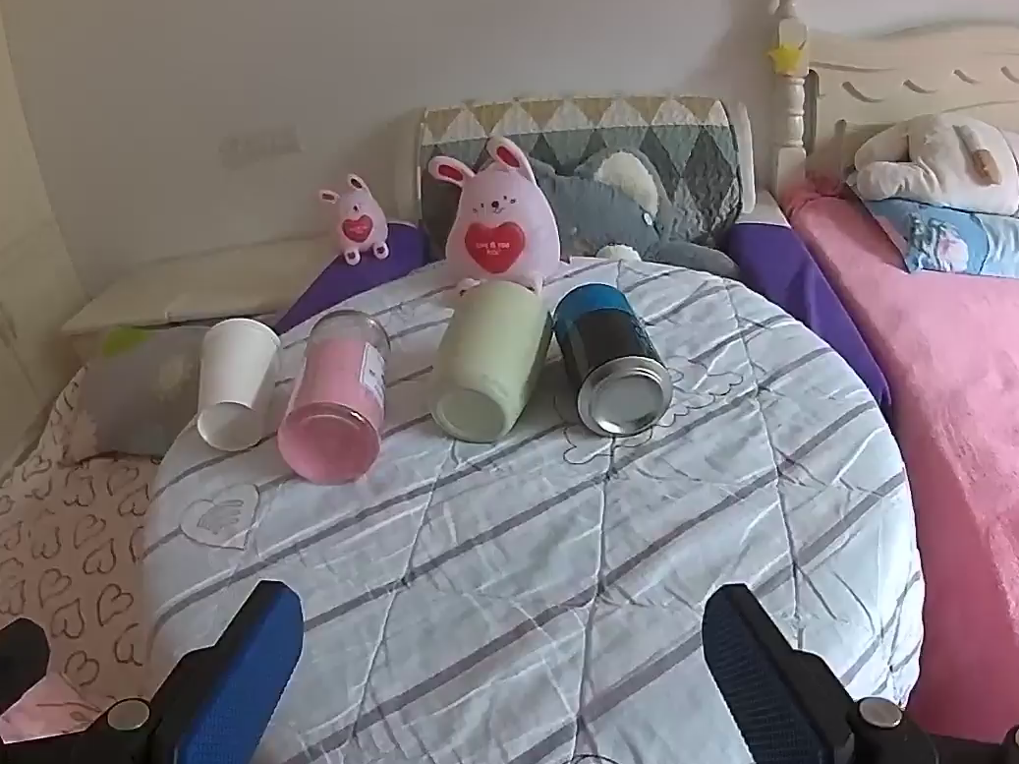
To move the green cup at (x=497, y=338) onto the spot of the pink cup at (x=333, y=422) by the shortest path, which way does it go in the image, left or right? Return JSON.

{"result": "left"}

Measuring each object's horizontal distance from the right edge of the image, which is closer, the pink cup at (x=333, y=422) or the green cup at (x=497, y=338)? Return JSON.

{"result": "the green cup"}

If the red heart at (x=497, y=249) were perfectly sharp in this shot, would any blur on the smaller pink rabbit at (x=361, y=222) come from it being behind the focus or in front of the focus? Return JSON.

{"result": "behind the focus"}

